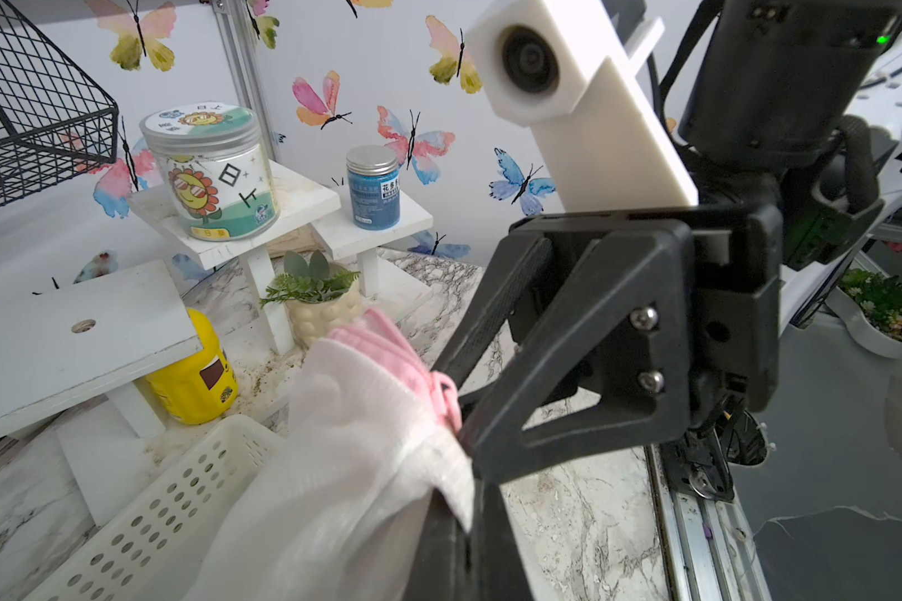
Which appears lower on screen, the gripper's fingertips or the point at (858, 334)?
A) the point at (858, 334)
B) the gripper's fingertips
B) the gripper's fingertips
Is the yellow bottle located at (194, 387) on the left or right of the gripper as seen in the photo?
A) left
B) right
A) left
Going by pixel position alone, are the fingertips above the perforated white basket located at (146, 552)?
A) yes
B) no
A) yes
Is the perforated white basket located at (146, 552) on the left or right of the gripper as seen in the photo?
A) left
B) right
A) left
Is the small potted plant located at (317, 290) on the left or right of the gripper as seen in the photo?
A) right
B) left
B) left
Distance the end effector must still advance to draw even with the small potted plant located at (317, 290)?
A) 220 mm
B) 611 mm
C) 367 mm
C) 367 mm
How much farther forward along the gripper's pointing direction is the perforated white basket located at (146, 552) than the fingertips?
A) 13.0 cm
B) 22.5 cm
A) 13.0 cm
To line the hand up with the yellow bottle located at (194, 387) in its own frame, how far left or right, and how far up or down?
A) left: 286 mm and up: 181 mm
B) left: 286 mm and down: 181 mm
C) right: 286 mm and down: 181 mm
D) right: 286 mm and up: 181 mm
B) left: 286 mm and down: 181 mm
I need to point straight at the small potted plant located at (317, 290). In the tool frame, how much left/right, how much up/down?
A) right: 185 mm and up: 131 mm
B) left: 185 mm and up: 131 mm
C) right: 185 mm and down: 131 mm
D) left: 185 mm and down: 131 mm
D) left: 185 mm and down: 131 mm
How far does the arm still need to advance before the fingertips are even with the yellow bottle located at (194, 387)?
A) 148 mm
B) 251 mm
B) 251 mm
